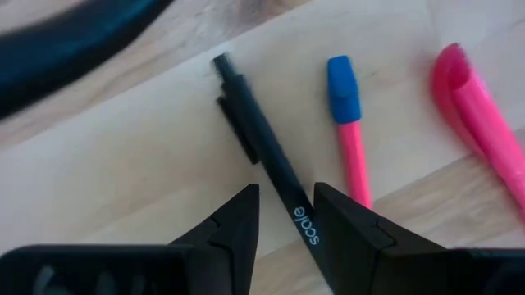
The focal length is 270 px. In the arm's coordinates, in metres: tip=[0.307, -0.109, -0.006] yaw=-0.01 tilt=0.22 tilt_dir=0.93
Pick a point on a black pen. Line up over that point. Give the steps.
Black pen: pixel (264, 161)
Spot straight below the gripper: (288, 196)
Offset right in the picture: about -0.009 m
Offset up in the picture: about 0.015 m
Picture right, in the arm's axes = (cos(yaw), sin(yaw)) = (cos(-0.01), sin(-0.01)) = (1.000, -0.010)
Picture up, in the arm's axes = (-sin(yaw), cos(yaw)) = (0.010, 1.000)
Move = offset right * picture right + offset up * picture up = -0.009 * (1.000, -0.010) + 0.015 * (0.010, 1.000) = (-0.009, 0.015) m
Goal = tip + move = (0.307, -0.109) + (-0.009, 0.015) = (0.298, -0.094) m
Length of the move = sqrt((-0.009)^2 + 0.015^2) = 0.017 m
Lined up before moving (within 0.02 m)? 0.017 < 0.02, so yes
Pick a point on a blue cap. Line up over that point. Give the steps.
Blue cap: pixel (344, 94)
Spot straight below the gripper: (288, 196)
Offset right in the picture: about 0.022 m
Offset up in the picture: about 0.041 m
Picture right, in the arm's axes = (cos(yaw), sin(yaw)) = (cos(-0.01), sin(-0.01)) = (1.000, -0.010)
Picture up, in the arm's axes = (-sin(yaw), cos(yaw)) = (0.010, 1.000)
Move = offset right * picture right + offset up * picture up = 0.022 * (1.000, -0.010) + 0.041 * (0.010, 1.000) = (0.022, 0.041) m
Goal = tip + move = (0.307, -0.109) + (0.022, 0.041) = (0.329, -0.068) m
Length of the move = sqrt(0.022^2 + 0.041^2) = 0.047 m
Lined up before moving (within 0.02 m)? 0.047 >= 0.02, so no
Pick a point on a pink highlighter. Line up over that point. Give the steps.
Pink highlighter: pixel (481, 111)
Spot straight below the gripper: (288, 196)
Offset right in the picture: about 0.079 m
Offset up in the picture: about 0.035 m
Picture right, in the arm's axes = (cos(yaw), sin(yaw)) = (cos(-0.01), sin(-0.01)) = (1.000, -0.010)
Picture up, in the arm's axes = (-sin(yaw), cos(yaw)) = (0.010, 1.000)
Move = offset right * picture right + offset up * picture up = 0.079 * (1.000, -0.010) + 0.035 * (0.010, 1.000) = (0.079, 0.034) m
Goal = tip + move = (0.307, -0.109) + (0.079, 0.034) = (0.386, -0.075) m
Length of the move = sqrt(0.079^2 + 0.034^2) = 0.086 m
Lined up before moving (within 0.02 m)? 0.086 >= 0.02, so no
